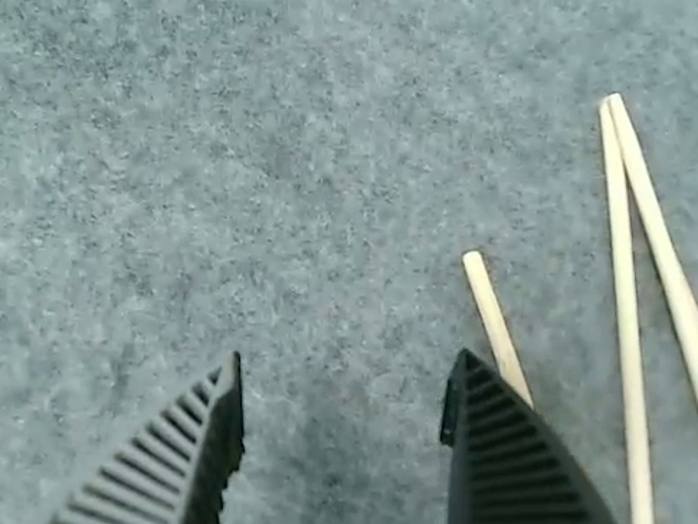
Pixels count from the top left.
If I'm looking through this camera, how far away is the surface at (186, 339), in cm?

approx. 17.7 cm

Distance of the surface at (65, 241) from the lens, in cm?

approx. 18.0 cm

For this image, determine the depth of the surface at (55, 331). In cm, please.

approx. 17.1 cm

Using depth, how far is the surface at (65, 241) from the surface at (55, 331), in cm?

approx. 2.6 cm

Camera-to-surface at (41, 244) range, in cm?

approx. 17.8 cm

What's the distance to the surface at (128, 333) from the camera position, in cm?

approx. 17.5 cm

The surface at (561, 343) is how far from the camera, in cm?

approx. 20.0 cm

